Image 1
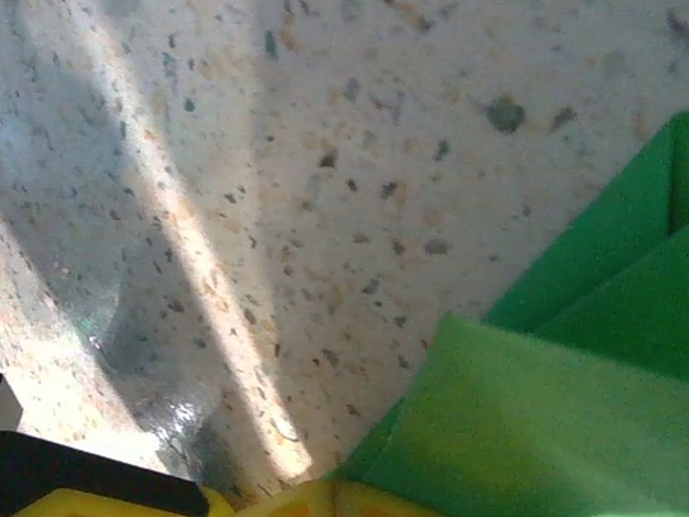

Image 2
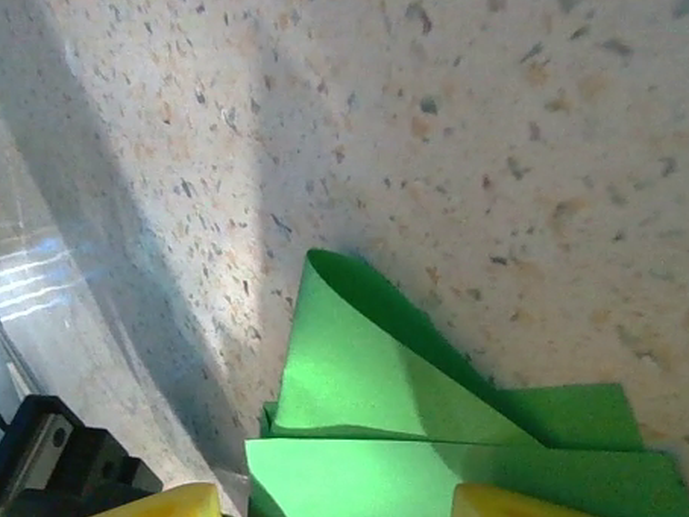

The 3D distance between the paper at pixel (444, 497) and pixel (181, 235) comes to 3.7 inches.
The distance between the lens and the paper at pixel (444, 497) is 3.9 inches.
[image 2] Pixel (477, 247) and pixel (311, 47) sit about 1.6 inches from each other.
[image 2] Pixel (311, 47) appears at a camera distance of 3.7 inches.
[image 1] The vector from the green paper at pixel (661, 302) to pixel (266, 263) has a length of 2.1 inches.
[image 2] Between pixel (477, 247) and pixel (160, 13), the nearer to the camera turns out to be pixel (477, 247).
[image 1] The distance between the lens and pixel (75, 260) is 5.0 inches.
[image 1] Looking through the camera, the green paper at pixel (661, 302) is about 1.9 inches away.
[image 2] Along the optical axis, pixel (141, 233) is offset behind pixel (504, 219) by 4.2 inches.
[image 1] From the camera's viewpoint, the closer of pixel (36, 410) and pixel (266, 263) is pixel (266, 263).
